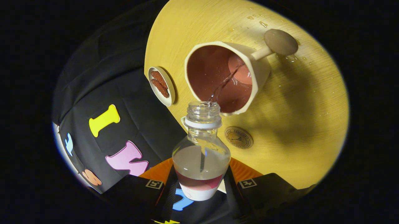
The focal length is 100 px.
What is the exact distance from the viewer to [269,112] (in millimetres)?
169

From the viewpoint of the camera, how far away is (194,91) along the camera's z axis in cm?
12.7

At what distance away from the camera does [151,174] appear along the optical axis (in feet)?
0.27

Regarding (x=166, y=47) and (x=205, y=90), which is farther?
(x=166, y=47)

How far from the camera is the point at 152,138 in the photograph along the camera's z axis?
59.6 centimetres

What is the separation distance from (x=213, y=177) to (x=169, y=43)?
0.37 m

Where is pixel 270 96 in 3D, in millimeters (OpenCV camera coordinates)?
(123, -40, 150)

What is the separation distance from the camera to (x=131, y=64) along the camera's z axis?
0.61 meters

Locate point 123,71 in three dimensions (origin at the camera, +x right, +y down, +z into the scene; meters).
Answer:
(-0.671, -0.444, 0.602)

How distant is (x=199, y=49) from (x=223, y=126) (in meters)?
0.26

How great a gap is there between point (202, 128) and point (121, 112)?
2.482ft

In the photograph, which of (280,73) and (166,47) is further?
(166,47)

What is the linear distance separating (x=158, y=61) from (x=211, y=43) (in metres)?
0.37

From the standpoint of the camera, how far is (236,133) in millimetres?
269

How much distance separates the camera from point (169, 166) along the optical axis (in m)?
0.10

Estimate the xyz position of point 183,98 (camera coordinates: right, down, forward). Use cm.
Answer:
(-7.0, -7.8, 38.5)

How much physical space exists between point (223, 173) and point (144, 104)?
2.394ft

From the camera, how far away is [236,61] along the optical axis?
13.5 centimetres

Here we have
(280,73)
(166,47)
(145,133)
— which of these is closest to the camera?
(280,73)

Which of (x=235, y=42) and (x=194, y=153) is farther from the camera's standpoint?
(x=235, y=42)

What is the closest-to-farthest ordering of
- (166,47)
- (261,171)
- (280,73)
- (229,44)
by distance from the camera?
(229,44) < (280,73) < (166,47) < (261,171)

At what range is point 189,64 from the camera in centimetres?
10.3

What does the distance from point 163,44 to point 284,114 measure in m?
0.40
